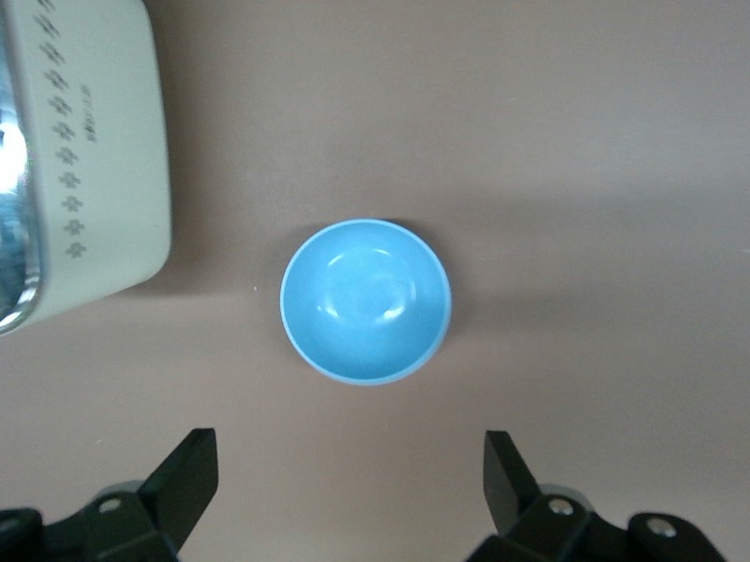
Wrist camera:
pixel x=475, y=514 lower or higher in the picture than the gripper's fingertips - lower
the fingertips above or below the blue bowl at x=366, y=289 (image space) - below
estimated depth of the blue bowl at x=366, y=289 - 39cm
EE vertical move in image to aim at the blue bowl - up
